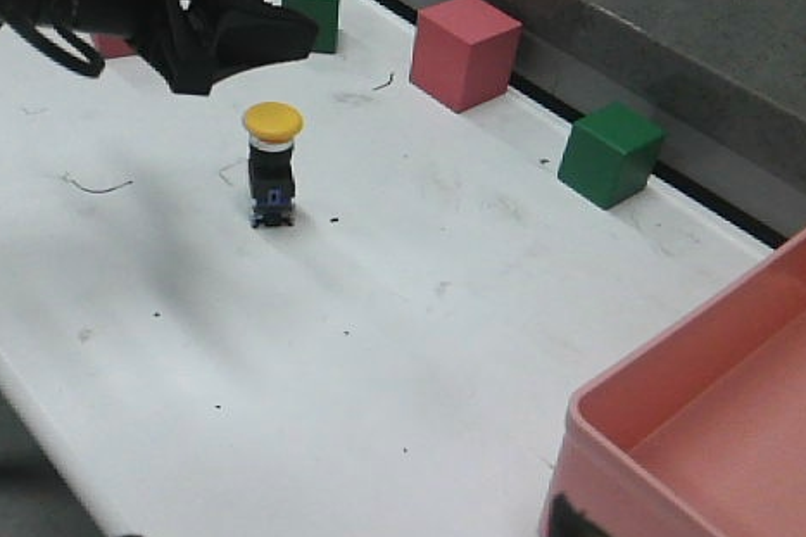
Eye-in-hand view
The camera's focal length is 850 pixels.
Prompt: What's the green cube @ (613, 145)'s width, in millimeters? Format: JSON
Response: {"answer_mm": 65}

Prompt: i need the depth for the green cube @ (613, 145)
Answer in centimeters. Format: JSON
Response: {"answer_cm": 59.5}

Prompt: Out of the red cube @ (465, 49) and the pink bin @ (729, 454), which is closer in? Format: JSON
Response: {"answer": "pink bin"}

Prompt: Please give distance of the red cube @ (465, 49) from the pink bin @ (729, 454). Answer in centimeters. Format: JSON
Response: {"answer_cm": 36.1}

